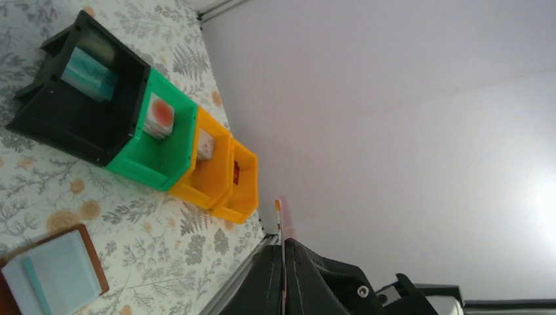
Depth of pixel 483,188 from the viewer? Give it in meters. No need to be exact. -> 0.71
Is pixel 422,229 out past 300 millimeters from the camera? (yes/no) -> Yes.
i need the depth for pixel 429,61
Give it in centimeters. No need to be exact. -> 70
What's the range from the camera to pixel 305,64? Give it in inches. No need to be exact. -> 31
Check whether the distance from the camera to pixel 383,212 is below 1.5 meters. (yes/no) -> Yes.
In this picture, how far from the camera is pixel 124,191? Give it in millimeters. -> 468
